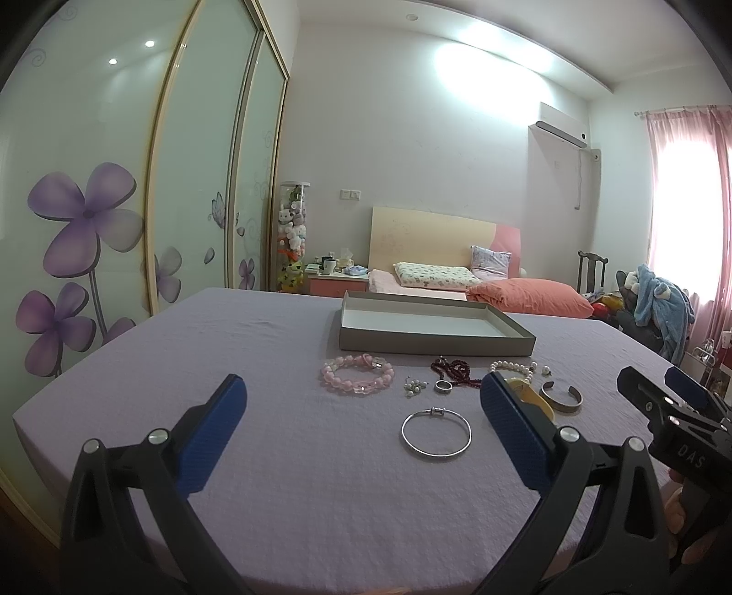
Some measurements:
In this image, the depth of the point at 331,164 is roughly 2.3 metres.
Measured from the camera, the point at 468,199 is 2.4 metres away.
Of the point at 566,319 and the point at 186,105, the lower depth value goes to the point at 566,319.
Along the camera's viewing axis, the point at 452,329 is 0.5 metres out.
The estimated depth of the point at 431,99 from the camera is 2.1 metres.
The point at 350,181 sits 2.3 metres from the camera.
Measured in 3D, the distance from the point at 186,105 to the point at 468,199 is 2.3 metres.
